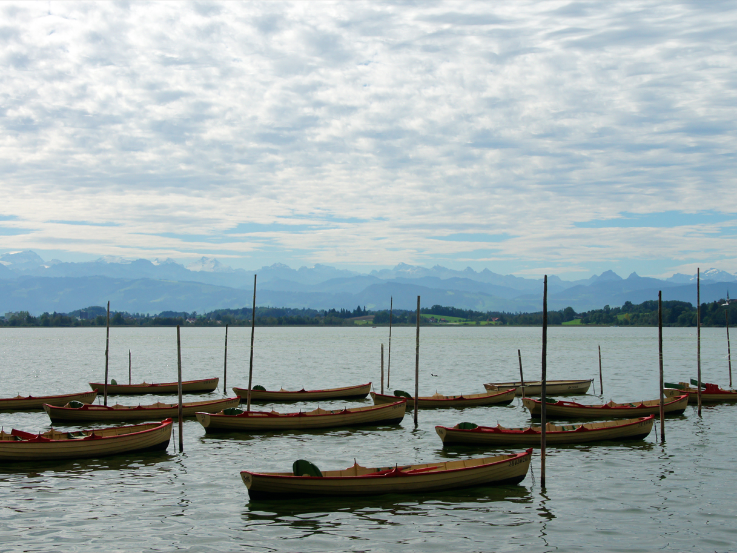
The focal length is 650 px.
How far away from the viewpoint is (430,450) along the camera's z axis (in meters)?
32.9

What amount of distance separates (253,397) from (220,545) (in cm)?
3435

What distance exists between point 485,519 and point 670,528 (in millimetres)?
5834

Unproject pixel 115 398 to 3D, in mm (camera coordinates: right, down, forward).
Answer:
(-24190, 11682, 61776)

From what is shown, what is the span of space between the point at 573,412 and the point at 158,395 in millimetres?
39408

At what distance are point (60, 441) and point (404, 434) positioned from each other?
1833 centimetres

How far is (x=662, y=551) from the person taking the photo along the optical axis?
1896 centimetres

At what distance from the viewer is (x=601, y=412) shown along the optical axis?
1664 inches

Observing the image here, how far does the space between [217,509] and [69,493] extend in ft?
20.6

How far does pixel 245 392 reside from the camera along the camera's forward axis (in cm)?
5254

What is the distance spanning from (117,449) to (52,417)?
45.6 feet

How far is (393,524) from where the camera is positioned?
68.9 ft

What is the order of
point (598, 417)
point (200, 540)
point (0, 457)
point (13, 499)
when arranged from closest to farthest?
1. point (200, 540)
2. point (13, 499)
3. point (0, 457)
4. point (598, 417)

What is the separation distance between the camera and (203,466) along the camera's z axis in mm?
29519

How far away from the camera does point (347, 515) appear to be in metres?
22.1

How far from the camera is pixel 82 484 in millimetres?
25847

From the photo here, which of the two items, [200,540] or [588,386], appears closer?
[200,540]

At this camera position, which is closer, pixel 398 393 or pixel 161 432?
pixel 161 432

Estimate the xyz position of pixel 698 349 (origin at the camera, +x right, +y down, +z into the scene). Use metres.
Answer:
(22.02, 4.91, 43.51)

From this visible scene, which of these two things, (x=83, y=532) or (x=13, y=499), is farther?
(x=13, y=499)

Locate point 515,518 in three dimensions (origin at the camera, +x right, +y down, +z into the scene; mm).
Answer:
(4946, 8136, 21854)

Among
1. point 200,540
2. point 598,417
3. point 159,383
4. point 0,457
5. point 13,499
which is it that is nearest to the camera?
point 200,540

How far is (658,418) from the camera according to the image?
42.9 metres
